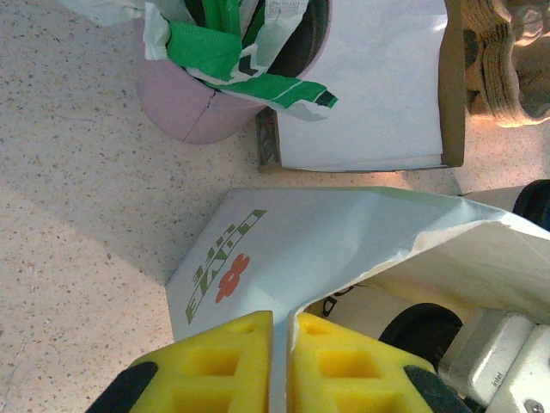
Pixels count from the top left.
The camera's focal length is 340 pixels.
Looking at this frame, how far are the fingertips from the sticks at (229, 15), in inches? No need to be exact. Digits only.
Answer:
4
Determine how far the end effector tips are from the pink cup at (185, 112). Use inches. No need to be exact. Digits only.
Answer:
6
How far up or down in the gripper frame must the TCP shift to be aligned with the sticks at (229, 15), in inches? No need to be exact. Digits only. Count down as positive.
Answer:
-3
